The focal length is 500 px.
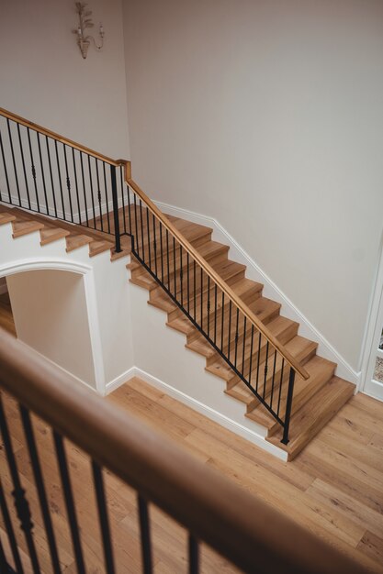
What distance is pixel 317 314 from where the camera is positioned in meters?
5.97

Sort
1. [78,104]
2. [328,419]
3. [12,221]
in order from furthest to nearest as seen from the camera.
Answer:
[78,104]
[328,419]
[12,221]

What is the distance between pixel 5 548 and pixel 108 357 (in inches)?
149

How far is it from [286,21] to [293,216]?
2016 mm

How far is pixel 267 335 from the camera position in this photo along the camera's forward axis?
453 centimetres

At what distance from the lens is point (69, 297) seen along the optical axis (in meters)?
5.67

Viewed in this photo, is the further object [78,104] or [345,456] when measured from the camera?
[78,104]

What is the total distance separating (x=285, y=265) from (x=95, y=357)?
8.21ft

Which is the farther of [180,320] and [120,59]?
[120,59]

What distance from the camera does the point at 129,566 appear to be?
388 cm

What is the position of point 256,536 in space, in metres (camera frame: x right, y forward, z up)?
(0.08, 0.58, -0.29)

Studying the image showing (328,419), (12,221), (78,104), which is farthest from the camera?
(78,104)

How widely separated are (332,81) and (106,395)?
4241mm

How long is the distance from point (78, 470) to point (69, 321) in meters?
1.79

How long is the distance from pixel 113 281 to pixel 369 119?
3106mm

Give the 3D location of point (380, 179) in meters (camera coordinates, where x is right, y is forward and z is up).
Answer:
(1.85, 4.92, 1.06)

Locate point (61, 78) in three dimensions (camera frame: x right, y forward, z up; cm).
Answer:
(-157, 612, 254)

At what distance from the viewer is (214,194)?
6500 millimetres

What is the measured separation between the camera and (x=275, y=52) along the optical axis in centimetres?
529

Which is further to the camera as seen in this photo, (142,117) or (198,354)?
(142,117)

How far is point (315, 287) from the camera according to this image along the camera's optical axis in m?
5.86

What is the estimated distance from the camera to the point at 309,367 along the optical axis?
5891 millimetres

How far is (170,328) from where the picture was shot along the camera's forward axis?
5.55m
